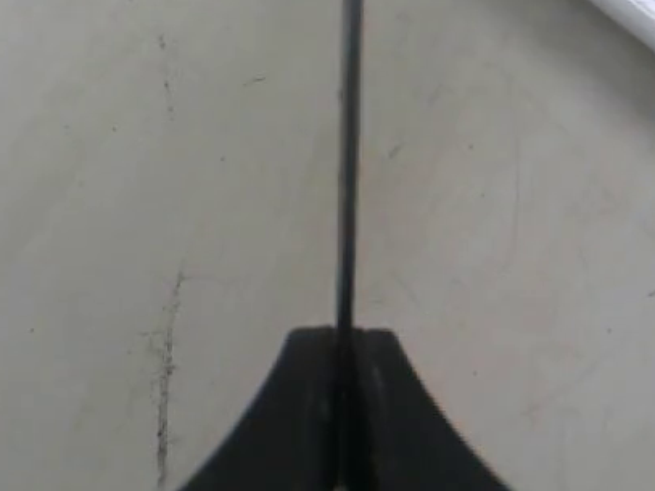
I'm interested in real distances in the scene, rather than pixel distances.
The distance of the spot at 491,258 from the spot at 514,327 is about 2.0 centimeters.
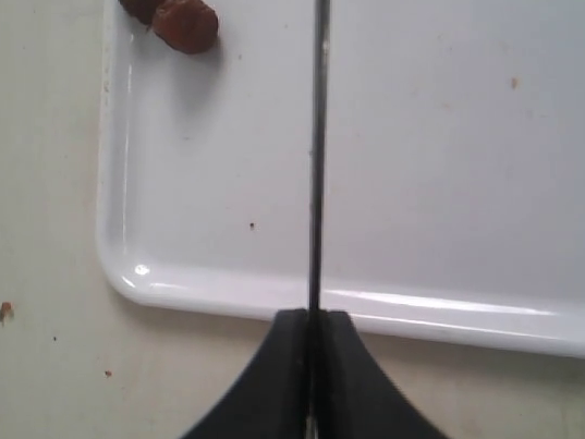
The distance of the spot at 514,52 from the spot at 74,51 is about 20.8 centimeters.
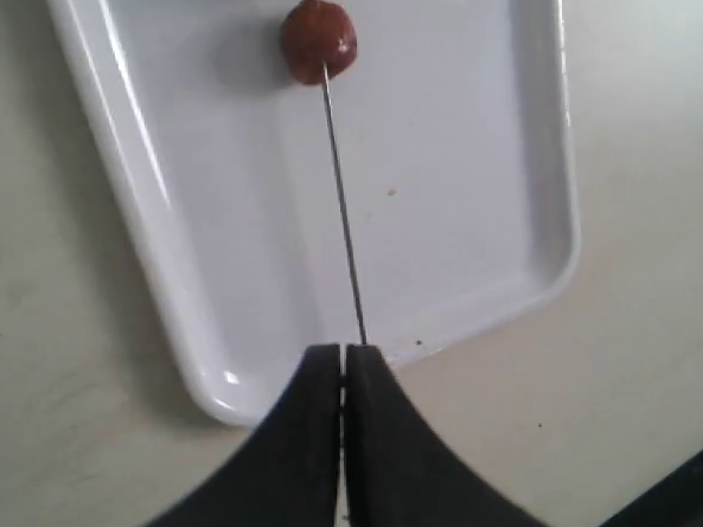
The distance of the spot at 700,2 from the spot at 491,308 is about 18.8 centimeters.
